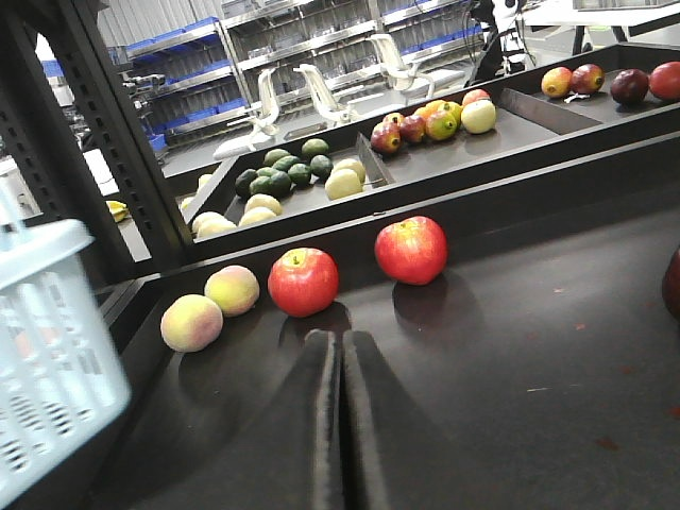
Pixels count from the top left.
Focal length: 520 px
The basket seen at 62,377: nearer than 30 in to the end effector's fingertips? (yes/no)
Yes

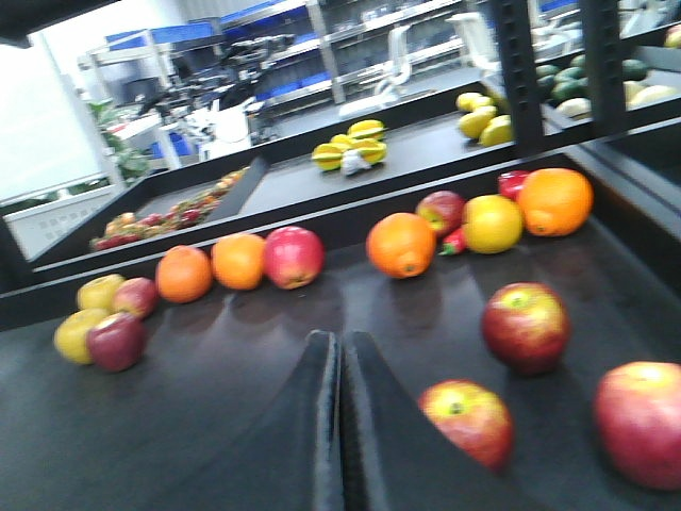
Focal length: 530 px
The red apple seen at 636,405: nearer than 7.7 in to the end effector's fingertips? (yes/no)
No

